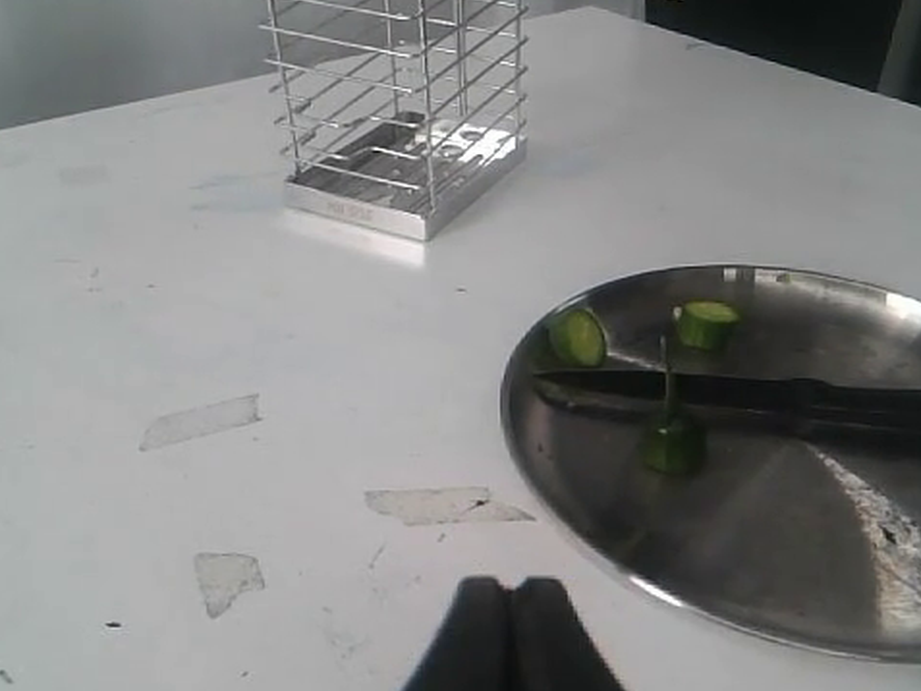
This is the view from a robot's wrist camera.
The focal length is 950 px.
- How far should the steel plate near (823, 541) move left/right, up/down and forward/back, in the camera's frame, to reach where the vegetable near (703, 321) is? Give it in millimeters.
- left 20 mm, up 89 mm, forward 110 mm
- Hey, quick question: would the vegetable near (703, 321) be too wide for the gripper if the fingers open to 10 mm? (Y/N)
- Y
